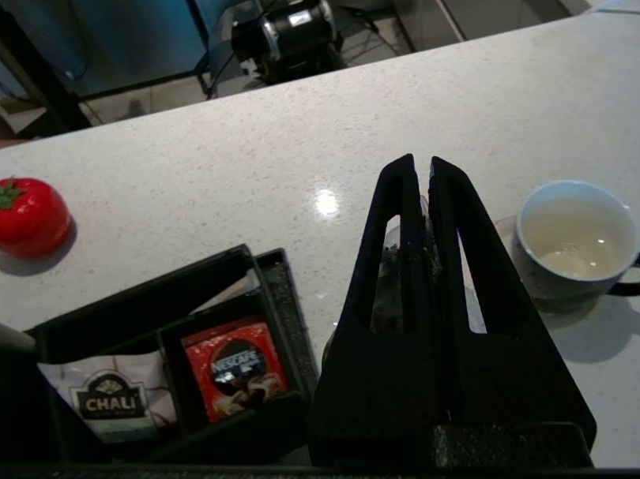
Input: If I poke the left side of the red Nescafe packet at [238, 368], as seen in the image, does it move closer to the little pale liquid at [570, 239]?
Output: yes
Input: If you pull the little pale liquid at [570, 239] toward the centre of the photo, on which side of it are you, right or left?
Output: left
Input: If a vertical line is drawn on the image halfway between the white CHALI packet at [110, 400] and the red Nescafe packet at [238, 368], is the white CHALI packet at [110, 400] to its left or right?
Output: left
